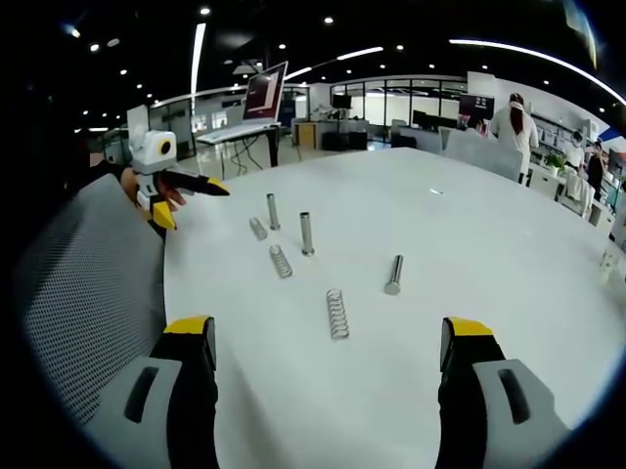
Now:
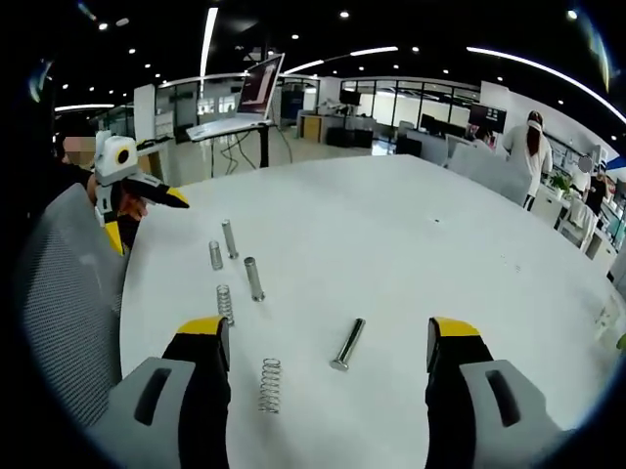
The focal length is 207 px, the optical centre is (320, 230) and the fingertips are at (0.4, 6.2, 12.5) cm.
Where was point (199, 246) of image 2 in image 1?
[237, 227]
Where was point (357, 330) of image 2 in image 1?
[398, 262]
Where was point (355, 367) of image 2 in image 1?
[403, 292]
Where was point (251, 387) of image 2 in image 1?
[313, 323]
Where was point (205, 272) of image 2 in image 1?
[250, 243]
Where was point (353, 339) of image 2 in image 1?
[397, 268]
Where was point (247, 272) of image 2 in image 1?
[302, 224]
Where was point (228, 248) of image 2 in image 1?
[271, 221]
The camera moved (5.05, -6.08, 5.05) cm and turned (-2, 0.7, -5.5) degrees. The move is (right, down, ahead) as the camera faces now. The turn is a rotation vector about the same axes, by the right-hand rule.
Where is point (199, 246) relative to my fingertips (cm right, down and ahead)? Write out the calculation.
Same point in image 1: (237, 227)
Lens distortion: too large to triangulate
Depth by eye ~ 29.5 cm
Right of the camera ~ -19.8 cm
Down from the camera ~ 2.6 cm
From the fingertips = (right, down, depth) - fingertips = (-19.8, 2.6, 29.5) - (0.4, 6.2, 12.5) = (-20.2, -3.6, 17.0) cm
Between the fingers? no
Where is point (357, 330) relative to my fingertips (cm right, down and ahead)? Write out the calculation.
Same point in image 1: (398, 262)
Lens distortion: too large to triangulate
Depth by eye ~ 18.9 cm
Right of the camera ~ 3.7 cm
Down from the camera ~ 10.1 cm
From the fingertips = (right, down, depth) - fingertips = (3.7, 10.1, 18.9) - (0.4, 6.2, 12.5) = (3.3, 3.9, 6.4) cm
Between the fingers? no
